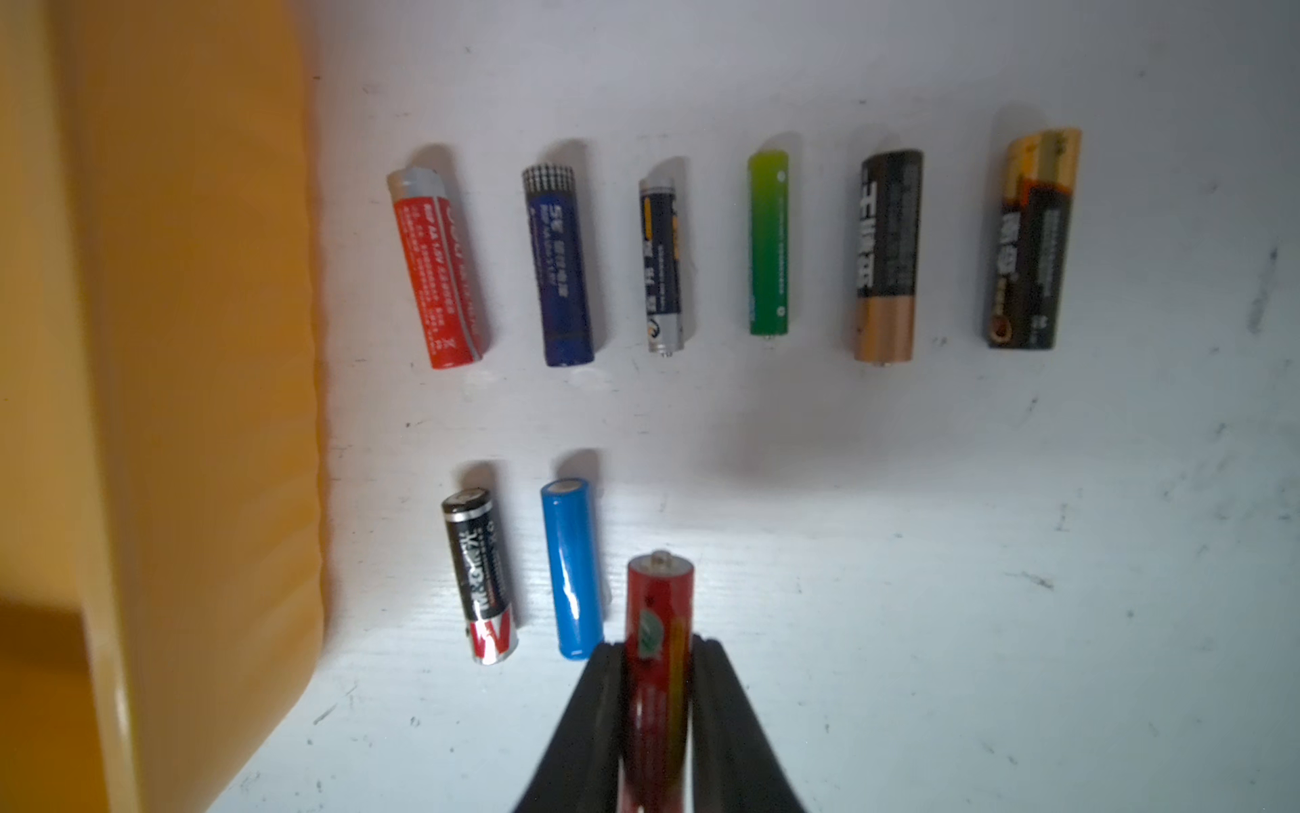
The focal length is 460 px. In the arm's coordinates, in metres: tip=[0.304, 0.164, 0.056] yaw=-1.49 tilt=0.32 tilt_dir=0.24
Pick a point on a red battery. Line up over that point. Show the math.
Red battery: at (660, 606)
Where the gripper would land: (651, 663)
Offset right in the picture ≈ 0.002 m
Offset up in the picture ≈ 0.019 m
Picture right, in the arm's axes = (cos(yaw), sin(yaw)) = (cos(-1.49), sin(-1.49)) = (0.081, -0.997)
Picture up, in the arm's axes = (-sin(yaw), cos(yaw)) = (0.997, 0.081)
Move = offset right * picture right + offset up * picture up = 0.002 * (0.081, -0.997) + 0.019 * (0.997, 0.081) = (0.019, 0.000) m
New position = tip + move = (0.304, 0.164) + (0.019, 0.000) = (0.323, 0.164) m
Length of the move = sqrt(0.019^2 + 0.000^2) = 0.019 m
Already lined up (within 0.02 m)? 0.019 < 0.02, so yes
